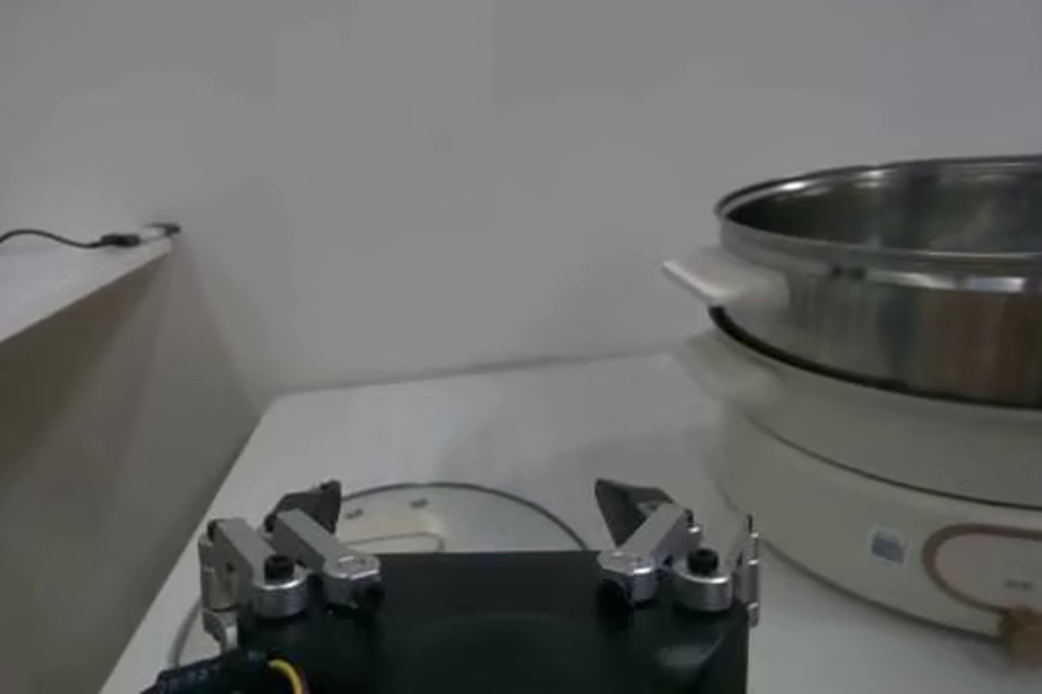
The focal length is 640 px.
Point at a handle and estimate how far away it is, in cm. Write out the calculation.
Pixel: (731, 282)
Opposite edges: (667, 277), (782, 277)
Span in pixels = 782 − 667 = 115 px
Actual span ≈ 6.9 cm
Depth = focal length × actual span ÷ span in pixels = 640 × 6.9 ÷ 115 = 38.4 cm
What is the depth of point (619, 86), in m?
0.67
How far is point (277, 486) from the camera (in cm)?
59.1
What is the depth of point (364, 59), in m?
0.67
